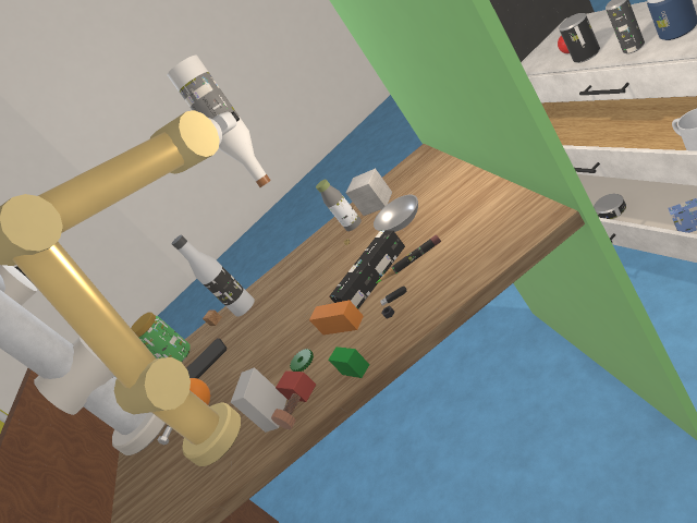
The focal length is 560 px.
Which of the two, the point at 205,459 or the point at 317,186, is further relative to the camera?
the point at 317,186

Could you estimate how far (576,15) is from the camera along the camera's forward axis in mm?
1521

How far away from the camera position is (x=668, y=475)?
118.8 cm

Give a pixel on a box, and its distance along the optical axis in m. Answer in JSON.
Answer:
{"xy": [369, 192], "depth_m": 1.274}

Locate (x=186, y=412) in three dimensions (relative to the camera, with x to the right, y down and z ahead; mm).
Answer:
(-274, 255, 957)

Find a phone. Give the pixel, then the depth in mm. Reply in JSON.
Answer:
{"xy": [206, 359], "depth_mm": 1267}

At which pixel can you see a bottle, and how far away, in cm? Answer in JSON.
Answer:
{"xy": [212, 105], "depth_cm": 118.7}

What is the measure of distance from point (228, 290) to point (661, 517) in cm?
103.0

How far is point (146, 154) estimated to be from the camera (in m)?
0.947

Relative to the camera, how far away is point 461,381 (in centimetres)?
172.3

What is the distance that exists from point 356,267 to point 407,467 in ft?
2.620

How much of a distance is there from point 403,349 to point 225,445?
35.6cm

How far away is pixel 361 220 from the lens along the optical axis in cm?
132.0

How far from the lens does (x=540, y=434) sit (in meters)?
1.435

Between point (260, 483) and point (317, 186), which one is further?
point (317, 186)

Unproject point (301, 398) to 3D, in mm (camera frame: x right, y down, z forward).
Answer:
(-80, 229, 947)

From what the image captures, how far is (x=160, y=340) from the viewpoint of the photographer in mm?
1309

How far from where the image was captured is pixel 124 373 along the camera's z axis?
0.905m

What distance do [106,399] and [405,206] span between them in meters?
0.728
